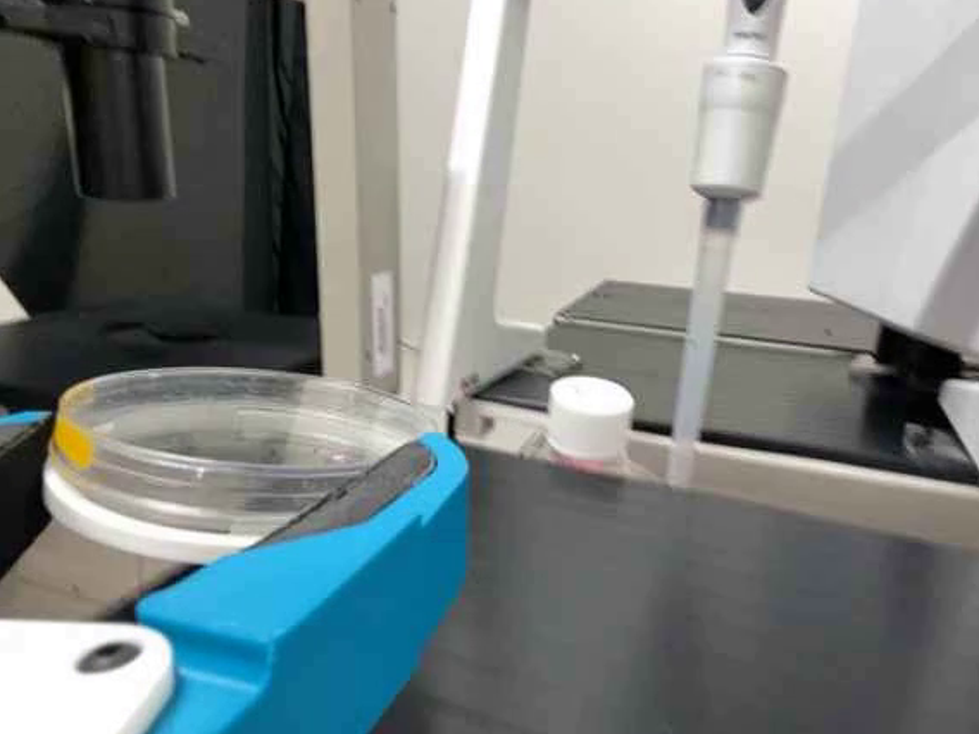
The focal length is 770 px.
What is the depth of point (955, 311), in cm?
44.1
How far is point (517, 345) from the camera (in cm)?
50.6
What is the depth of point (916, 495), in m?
0.387
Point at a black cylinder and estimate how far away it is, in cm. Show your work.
Location: (118, 97)
Edge pixels: (112, 50), (126, 199)
Span in pixels = √((126 - 112)² + (199 - 50)²) = 150 px
Physical span ≈ 7.2 cm
Distance from the camera = focal length · physical span / span in pixels = 770 · 7.2 / 150 = 37.0 cm
